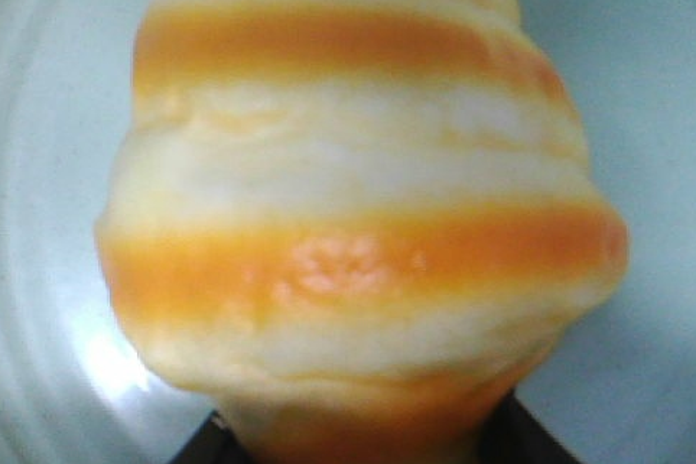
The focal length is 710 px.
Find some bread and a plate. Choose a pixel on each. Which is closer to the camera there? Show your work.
Bread: at (354, 227), depth ≈ 7.8 cm
Plate: at (679, 29), depth ≈ 13.5 cm
Comparison: 7.8 < 13.5
Closer to the camera: bread
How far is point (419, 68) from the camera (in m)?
0.085
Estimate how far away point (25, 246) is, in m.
0.133
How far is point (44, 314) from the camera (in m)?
0.134
